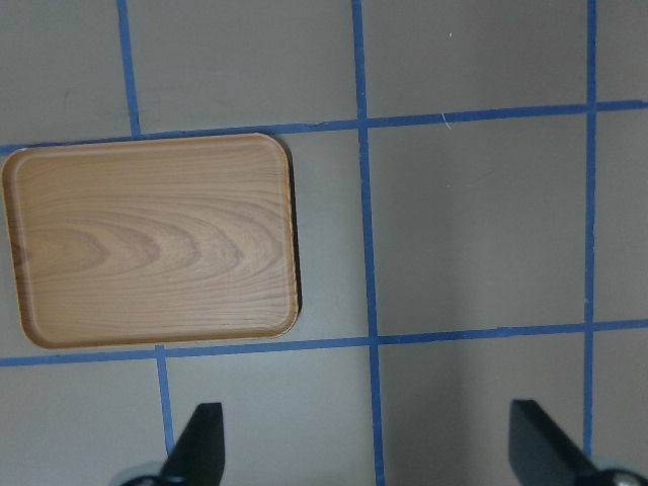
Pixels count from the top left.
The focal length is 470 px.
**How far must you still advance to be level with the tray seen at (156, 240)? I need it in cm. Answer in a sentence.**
The remaining forward travel before the fingers are even with the tray seen at (156, 240) is 35.7 centimetres.

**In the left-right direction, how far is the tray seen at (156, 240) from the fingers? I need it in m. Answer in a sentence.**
Centering the tool tip on the tray seen at (156, 240) calls for a sideways translation of 0.199 metres left.

